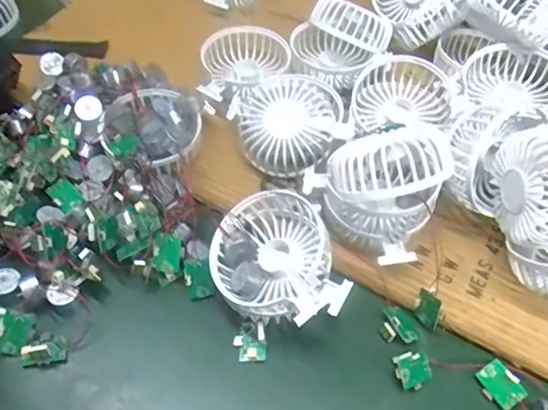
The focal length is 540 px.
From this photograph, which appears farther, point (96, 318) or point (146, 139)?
point (146, 139)

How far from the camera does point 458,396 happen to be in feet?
1.23

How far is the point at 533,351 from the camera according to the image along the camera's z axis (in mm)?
388

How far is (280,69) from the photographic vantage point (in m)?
0.56

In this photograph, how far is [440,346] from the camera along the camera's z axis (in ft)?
1.29

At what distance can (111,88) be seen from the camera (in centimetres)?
49.6

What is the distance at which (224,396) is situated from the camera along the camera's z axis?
37.9 cm

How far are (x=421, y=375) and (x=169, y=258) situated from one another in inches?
8.07

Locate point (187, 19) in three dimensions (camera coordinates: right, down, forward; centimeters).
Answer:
(-12.0, -25.9, 74.7)

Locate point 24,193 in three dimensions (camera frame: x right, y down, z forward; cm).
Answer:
(-20.1, -0.9, 43.1)

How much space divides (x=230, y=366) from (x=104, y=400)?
0.09 metres

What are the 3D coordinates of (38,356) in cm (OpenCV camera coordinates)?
(-16.3, 10.5, 37.2)

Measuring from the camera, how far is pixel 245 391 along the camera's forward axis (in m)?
0.38

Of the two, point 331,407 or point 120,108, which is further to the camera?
point 120,108

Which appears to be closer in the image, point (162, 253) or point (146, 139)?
point (162, 253)

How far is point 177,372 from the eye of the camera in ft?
1.25

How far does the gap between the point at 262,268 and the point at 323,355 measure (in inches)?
3.09

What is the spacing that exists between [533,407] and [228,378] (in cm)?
20.9

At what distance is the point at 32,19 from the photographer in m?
0.64

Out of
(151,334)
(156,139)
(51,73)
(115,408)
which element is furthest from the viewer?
(51,73)

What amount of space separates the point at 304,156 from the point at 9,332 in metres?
0.27

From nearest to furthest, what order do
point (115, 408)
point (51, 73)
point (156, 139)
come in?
1. point (115, 408)
2. point (156, 139)
3. point (51, 73)

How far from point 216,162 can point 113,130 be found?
9.6 centimetres
